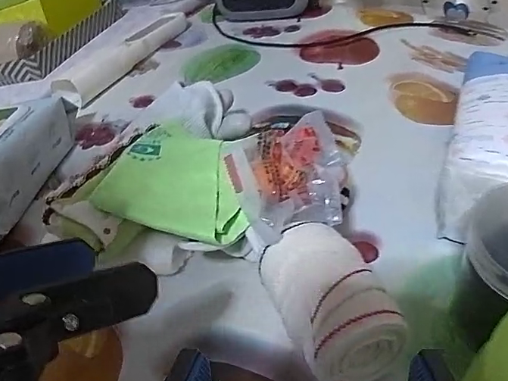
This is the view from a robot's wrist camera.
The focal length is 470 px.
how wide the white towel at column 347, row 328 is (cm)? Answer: 4.3cm
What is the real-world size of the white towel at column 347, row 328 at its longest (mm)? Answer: 76mm
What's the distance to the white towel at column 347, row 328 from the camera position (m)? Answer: 0.172m
